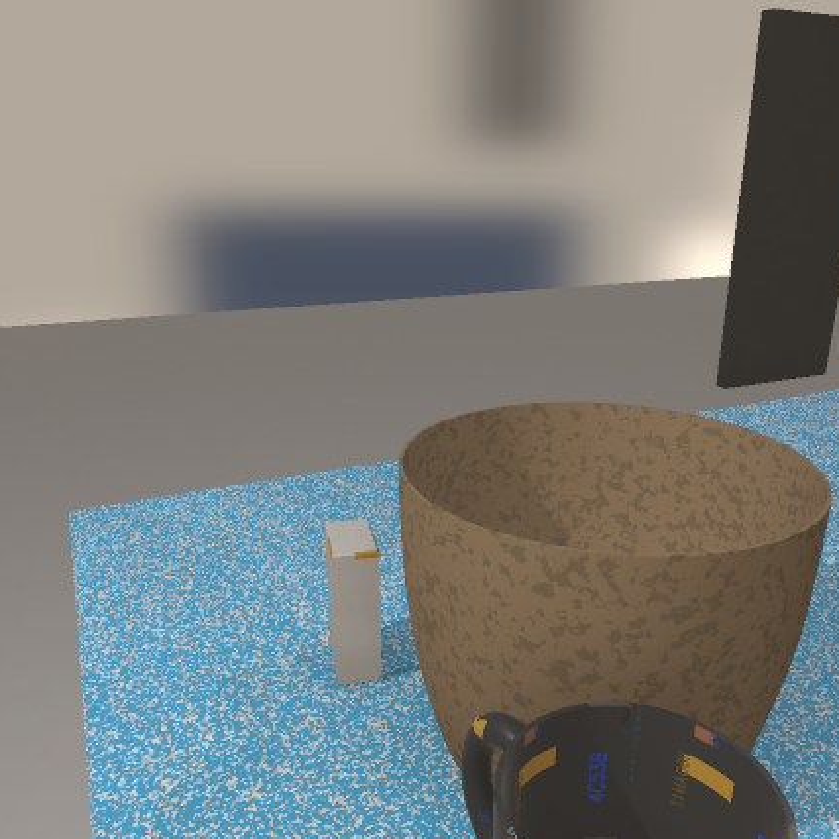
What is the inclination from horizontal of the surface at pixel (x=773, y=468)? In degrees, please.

89

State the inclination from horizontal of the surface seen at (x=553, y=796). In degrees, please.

89

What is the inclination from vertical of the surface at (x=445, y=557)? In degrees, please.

1

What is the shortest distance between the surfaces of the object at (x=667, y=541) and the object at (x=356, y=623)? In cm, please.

1.7

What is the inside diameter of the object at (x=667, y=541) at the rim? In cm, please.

15.0

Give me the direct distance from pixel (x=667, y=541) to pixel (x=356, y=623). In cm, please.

14.6

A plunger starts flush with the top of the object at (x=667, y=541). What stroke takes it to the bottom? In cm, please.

11.5

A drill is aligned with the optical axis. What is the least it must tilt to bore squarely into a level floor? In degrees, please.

72

